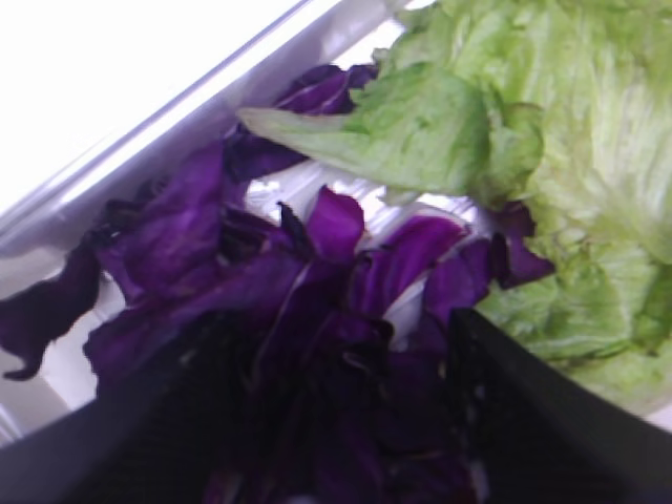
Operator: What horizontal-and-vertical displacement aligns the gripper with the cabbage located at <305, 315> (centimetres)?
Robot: Left by 0.9 cm and up by 0.4 cm.
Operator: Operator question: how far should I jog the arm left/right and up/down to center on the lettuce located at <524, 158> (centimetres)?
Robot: Right by 4.0 cm and up by 4.3 cm.
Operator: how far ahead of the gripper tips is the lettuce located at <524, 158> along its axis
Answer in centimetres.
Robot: 0.8 cm.
